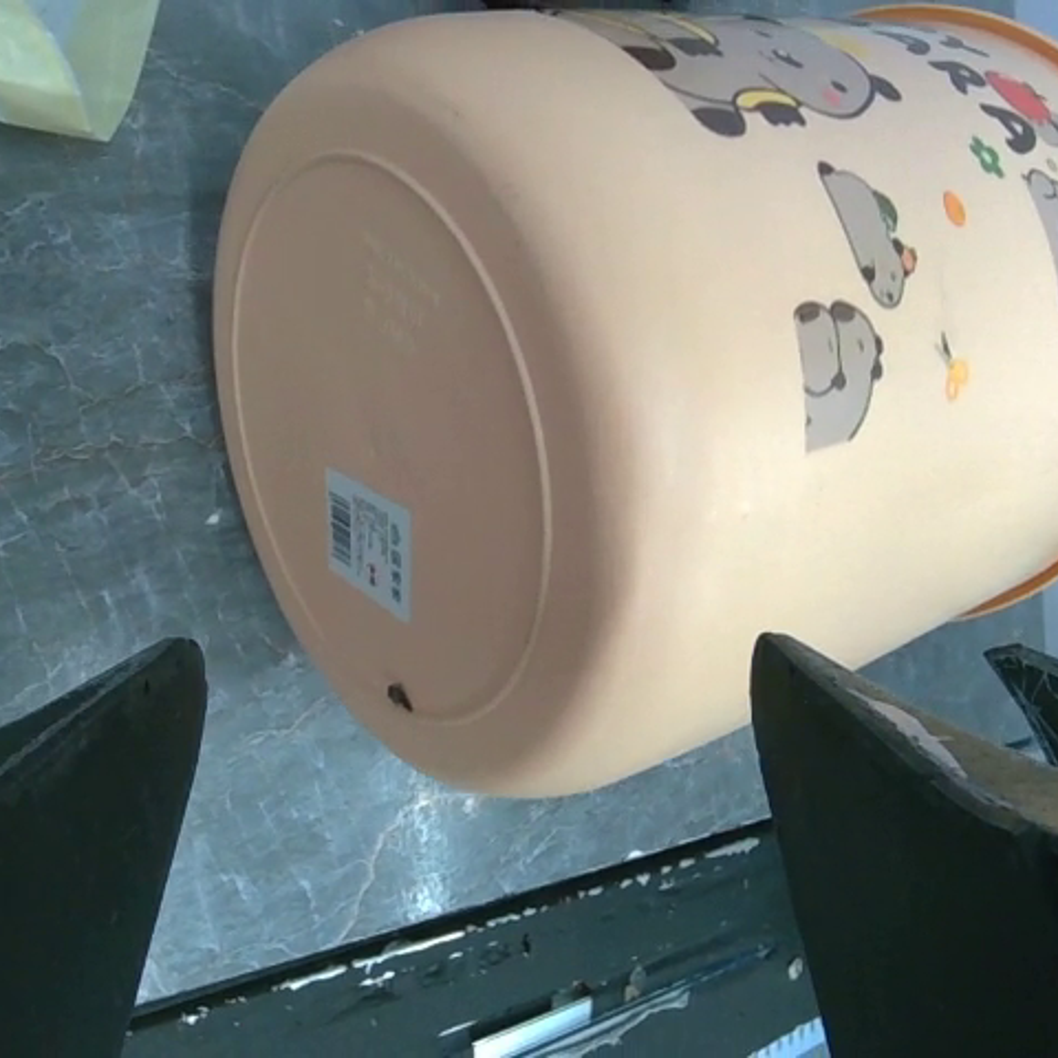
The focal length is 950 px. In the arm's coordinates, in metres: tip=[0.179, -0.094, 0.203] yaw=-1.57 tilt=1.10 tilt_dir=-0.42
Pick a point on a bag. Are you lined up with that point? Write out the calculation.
Bag: at (31, 65)
Where the gripper would land if lowered straight down: (88, 628)
Gap right in the picture ≈ -0.033 m
Gap up in the picture ≈ 0.154 m
Picture right, in the arm's axes = (cos(yaw), sin(yaw)) = (cos(-1.57), sin(-1.57)) = (0.001, -1.000)
Picture up, in the arm's axes = (-sin(yaw), cos(yaw)) = (1.000, 0.001)
Move = gap right × picture right + gap up × picture up = -0.033 × (0.001, -1.000) + 0.154 × (1.000, 0.001) = (0.154, 0.033) m
Goal = tip + move = (0.179, -0.094) + (0.154, 0.033) = (0.333, -0.061) m
Distance to move = √(0.154² + 0.033²) = 0.157 m
Lined up (within 0.02 m)? 0.157 ≥ 0.02, so no
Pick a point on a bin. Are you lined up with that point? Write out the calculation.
Bin: at (713, 296)
Where the gripper would land if lowered straight down: (88, 628)
Gap right in the picture ≈ 0.055 m
Gap up in the picture ≈ 0.066 m
Picture right, in the arm's axes = (cos(yaw), sin(yaw)) = (cos(-1.57), sin(-1.57)) = (0.001, -1.000)
Picture up, in the arm's axes = (-sin(yaw), cos(yaw)) = (1.000, 0.001)
Move = gap right × picture right + gap up × picture up = 0.055 × (0.001, -1.000) + 0.066 × (1.000, 0.001) = (0.066, -0.055) m
Goal = tip + move = (0.179, -0.094) + (0.066, -0.055) = (0.245, -0.149) m
Distance to move = √(0.066² + (-0.055)²) = 0.086 m
Lined up (within 0.02 m)? 0.086 ≥ 0.02, so no
